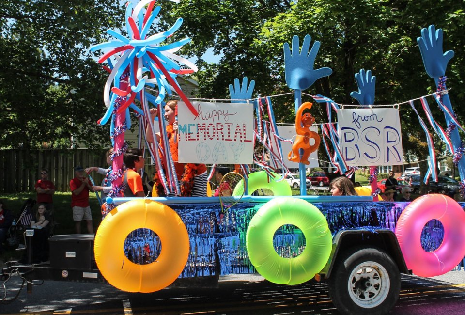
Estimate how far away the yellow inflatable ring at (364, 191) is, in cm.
666.8
